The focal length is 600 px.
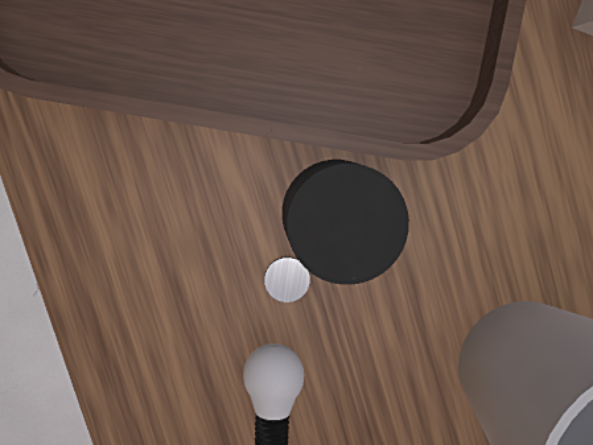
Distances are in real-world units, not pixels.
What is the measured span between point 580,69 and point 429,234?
3.55 inches

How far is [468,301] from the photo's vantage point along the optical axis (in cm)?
25.8

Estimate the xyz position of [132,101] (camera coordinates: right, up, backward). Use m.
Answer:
(-0.061, 0.045, -0.215)

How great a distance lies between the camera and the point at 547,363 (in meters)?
0.194

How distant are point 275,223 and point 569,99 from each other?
13.0cm

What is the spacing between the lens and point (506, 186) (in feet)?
0.824

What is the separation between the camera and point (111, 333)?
24.6 centimetres

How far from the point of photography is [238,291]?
248 millimetres

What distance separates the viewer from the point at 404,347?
0.848ft

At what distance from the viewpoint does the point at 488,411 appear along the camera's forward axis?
0.712 feet

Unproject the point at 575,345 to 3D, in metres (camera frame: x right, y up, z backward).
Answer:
(0.086, -0.038, -0.194)

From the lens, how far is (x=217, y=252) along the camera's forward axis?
0.245 m
